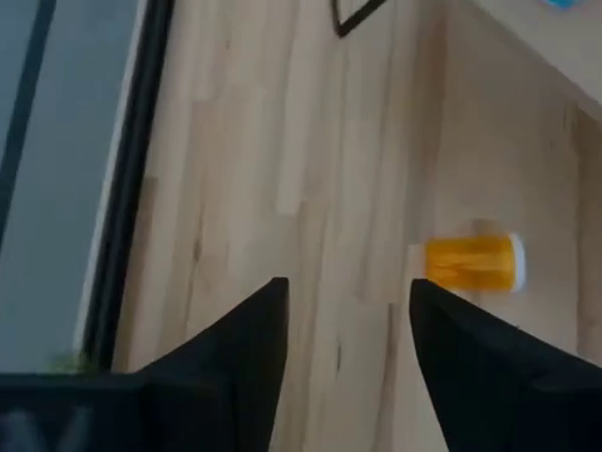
I want to know how far pixel (105, 29) is from the camera.
A) 43.9 cm
B) 86.3 cm
=> A
Find the distance between pixel (343, 82) and the camera.
A) 37.9 cm
B) 22.4 cm
=> A
Tell me how far into the scene pixel (325, 317) sits, measured from the camera.
A) 34.6 cm
B) 9.5 cm
C) 18.1 cm
=> A
What's the camera's distance to pixel (578, 200)?
A) 32.4 cm
B) 60.4 cm
C) 112.5 cm
D) 209.6 cm
=> A
Which of pixel (75, 98) and pixel (388, 128) is at the front, depth-wise?
A) pixel (388, 128)
B) pixel (75, 98)
=> A
